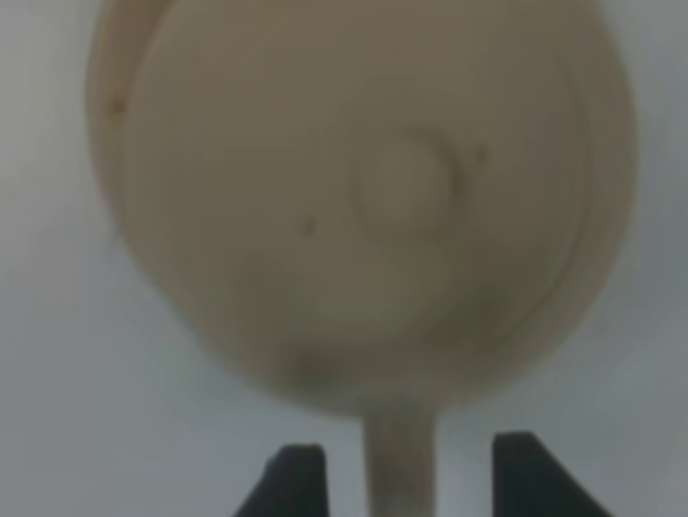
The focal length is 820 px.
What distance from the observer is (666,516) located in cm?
21.5

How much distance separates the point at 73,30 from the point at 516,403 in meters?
0.132

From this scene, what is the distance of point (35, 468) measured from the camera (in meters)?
0.195

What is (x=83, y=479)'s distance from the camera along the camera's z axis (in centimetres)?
19.7

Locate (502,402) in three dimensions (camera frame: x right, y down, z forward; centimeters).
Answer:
(3.9, 3.6, 20.4)

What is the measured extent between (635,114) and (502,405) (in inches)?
3.01

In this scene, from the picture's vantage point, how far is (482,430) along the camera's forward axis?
0.673 feet

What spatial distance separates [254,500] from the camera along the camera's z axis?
0.324 feet

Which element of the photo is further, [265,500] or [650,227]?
[650,227]

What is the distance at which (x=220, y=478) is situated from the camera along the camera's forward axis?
0.201m

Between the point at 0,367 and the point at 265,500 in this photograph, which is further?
the point at 0,367

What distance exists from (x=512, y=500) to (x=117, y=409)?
0.119 meters

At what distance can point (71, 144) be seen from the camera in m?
0.182

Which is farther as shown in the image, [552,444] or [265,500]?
[552,444]

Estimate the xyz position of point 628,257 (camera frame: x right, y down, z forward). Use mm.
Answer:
(69, 0, 199)

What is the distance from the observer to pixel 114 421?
0.195 meters

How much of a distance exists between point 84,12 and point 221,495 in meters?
0.114
